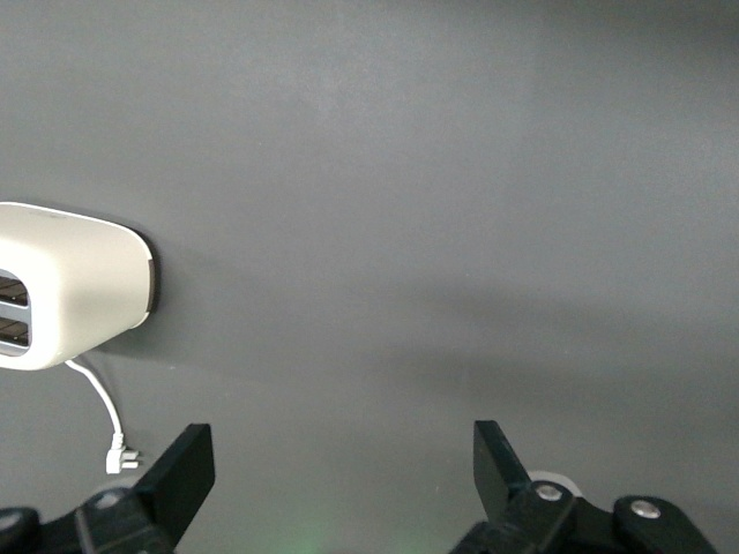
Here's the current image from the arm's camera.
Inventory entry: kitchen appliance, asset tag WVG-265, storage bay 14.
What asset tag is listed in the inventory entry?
WVG-265

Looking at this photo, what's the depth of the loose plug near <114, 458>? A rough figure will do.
The distance between the lens and the loose plug near <114, 458> is 0.64 m.

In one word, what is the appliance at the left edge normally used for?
Toasting

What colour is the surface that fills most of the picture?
The surface is grey.

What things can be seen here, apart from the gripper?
A toaster with its cord and plug, on a plain surface.

